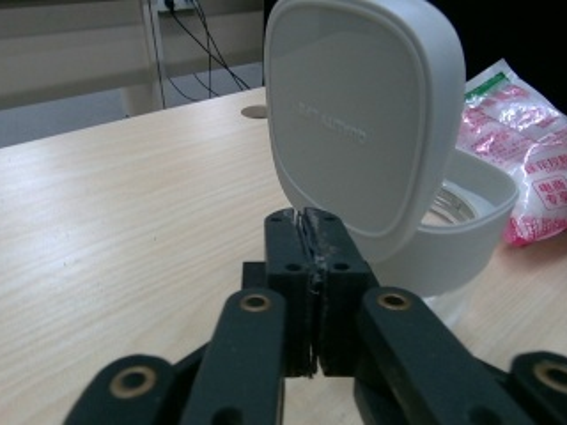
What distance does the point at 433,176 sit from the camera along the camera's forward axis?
0.106 m

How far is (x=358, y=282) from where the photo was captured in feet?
0.262

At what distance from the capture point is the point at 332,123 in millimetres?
126

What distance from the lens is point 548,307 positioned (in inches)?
9.83

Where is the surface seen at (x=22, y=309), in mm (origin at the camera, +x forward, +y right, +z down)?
(233, -164, 60)

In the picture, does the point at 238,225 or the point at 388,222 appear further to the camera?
the point at 238,225

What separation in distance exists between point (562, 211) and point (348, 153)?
0.244 m

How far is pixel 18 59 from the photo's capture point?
4.451 feet

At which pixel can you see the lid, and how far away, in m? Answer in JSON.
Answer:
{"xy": [360, 115], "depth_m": 0.114}

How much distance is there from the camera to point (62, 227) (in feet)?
0.987

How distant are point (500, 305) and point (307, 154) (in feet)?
0.607

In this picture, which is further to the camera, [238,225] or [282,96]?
[238,225]

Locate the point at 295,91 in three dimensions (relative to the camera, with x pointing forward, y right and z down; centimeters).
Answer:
(13.5, 0.4, -4.3)

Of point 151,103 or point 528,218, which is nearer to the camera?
point 528,218

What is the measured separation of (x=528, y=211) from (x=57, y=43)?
1.636 meters

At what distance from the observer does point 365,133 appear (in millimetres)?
115

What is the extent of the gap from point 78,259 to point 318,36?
0.238 meters

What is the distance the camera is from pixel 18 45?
1.336m
